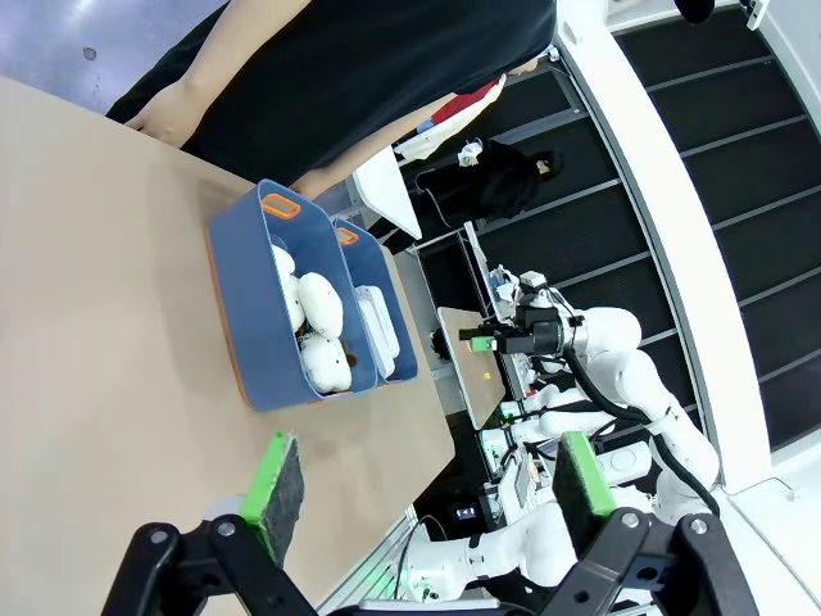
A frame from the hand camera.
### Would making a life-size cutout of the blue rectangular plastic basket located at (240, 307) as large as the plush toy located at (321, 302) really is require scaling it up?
No

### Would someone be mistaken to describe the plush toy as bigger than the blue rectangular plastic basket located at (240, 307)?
Yes

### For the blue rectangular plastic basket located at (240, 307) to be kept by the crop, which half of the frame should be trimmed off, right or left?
Right

